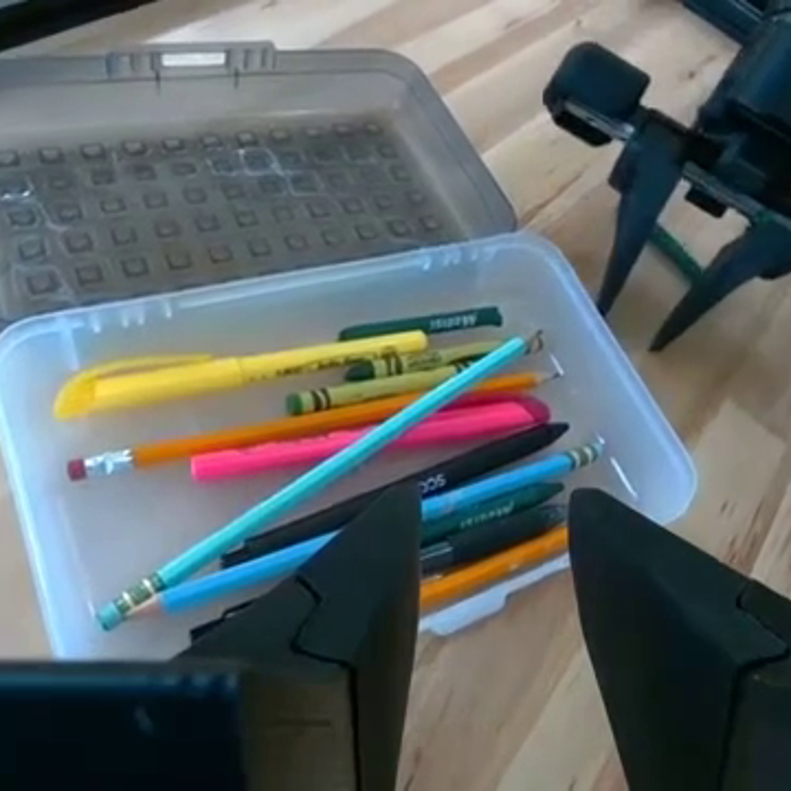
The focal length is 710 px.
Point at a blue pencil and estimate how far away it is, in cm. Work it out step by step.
Location: (346, 460)
Endpoints: (99, 622), (526, 340)
Size in the image = sqrt((526 - 99)**2 + (622 - 340)**2) = 512 px
Real size ~ 19.0 cm
Depth = focal length * real size / size in the image = 710 * 19.0 / 512 = 26.3 cm
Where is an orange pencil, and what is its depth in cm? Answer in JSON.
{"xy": [453, 585], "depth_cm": 25.4}
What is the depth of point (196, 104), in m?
0.340
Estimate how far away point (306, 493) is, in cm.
25.2
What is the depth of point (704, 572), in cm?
7.6
